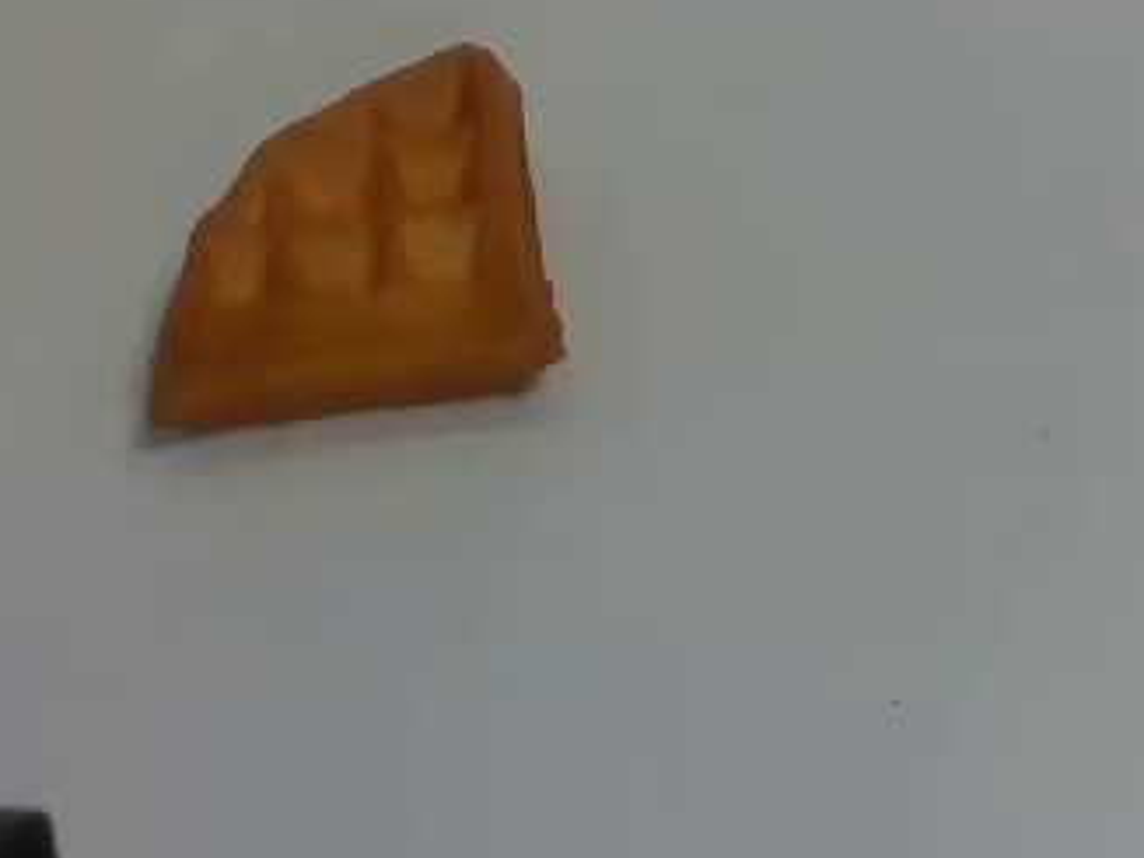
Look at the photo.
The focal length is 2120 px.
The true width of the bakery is 0.07 metres.
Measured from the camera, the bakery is 0.46 metres away.
